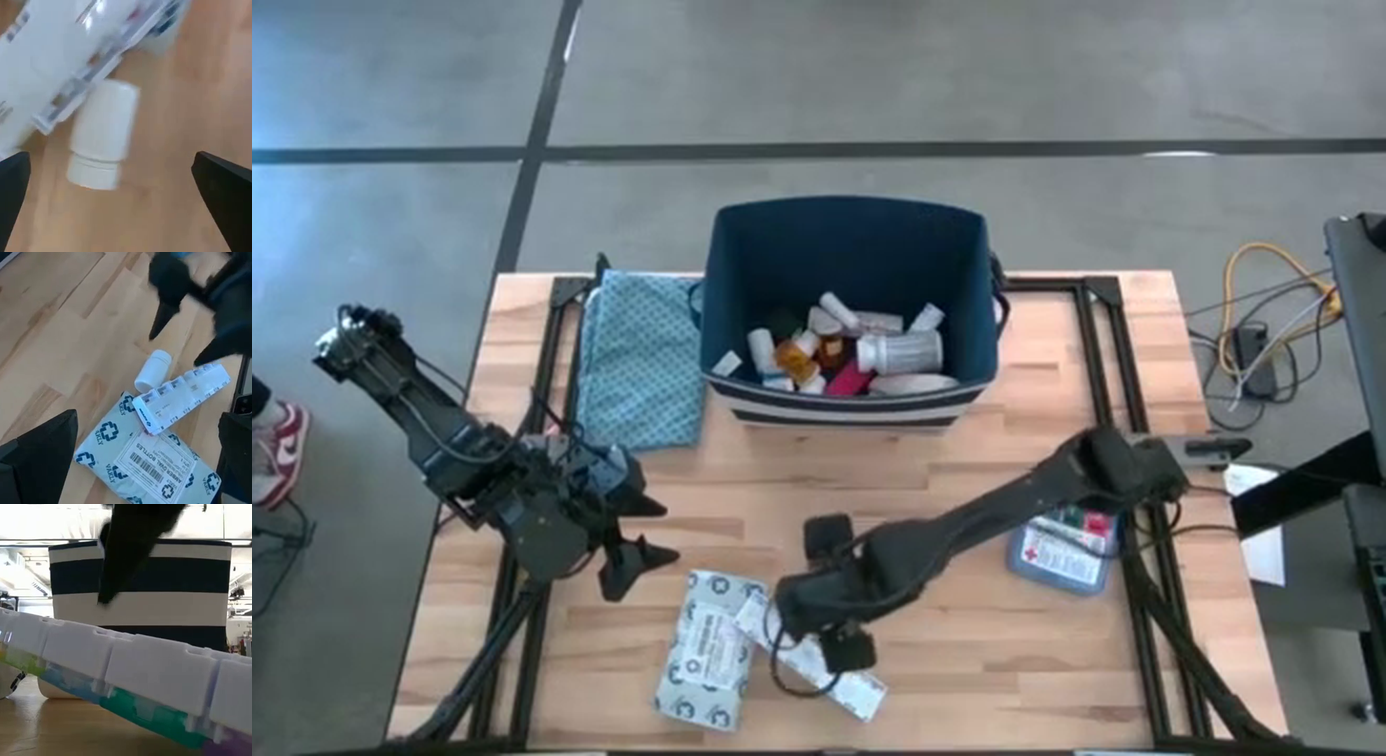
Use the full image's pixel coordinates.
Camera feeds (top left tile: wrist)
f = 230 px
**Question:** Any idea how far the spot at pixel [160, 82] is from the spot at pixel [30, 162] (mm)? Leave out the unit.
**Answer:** 134

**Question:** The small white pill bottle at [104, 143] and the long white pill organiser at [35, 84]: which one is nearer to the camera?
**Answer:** long white pill organiser

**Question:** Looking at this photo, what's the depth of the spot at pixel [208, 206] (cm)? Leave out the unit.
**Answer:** 10.2

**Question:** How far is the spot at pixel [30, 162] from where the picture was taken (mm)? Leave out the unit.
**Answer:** 187

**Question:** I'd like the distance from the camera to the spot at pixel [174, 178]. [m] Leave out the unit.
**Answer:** 0.213

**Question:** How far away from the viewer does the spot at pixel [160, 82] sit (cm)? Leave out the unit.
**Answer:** 20.9

